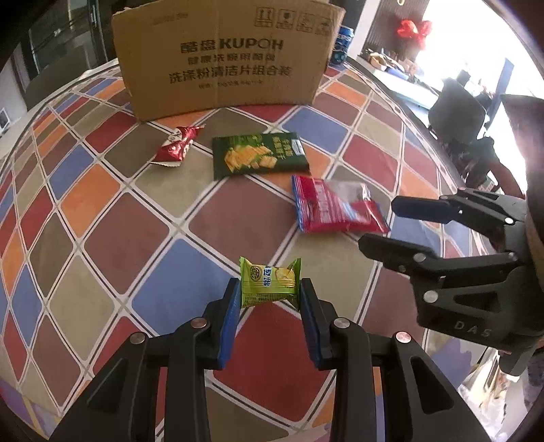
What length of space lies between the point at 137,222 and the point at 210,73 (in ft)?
0.54

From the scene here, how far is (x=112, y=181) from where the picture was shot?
0.521 ft

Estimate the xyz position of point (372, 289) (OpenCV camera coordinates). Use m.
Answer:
(0.082, 0.046, 0.148)

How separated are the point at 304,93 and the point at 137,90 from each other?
0.20m

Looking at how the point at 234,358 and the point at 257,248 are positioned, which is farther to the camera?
the point at 257,248

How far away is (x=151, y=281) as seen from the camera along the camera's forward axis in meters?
0.13

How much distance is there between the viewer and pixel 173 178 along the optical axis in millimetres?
168

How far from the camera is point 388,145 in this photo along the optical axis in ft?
0.77

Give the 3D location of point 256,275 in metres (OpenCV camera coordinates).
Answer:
(-0.007, 0.024, 0.115)

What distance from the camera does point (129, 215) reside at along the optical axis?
0.485 ft

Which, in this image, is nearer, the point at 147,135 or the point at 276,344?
the point at 276,344

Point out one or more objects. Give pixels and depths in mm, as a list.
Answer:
- little red packet [176,147]: 161 mm
- checked tablecloth [112,238]: 137 mm
- dark green cracker pack [259,155]: 175 mm
- small green snack [269,283]: 112 mm
- red bag [335,208]: 155 mm
- cardboard box [224,60]: 155 mm

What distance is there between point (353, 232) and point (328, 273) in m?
0.04

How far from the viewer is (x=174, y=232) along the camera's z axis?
0.15 meters

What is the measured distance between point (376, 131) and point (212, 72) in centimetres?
22.5

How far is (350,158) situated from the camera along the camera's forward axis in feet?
0.68

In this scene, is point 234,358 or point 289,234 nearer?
point 234,358

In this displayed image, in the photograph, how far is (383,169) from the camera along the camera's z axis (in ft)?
0.69
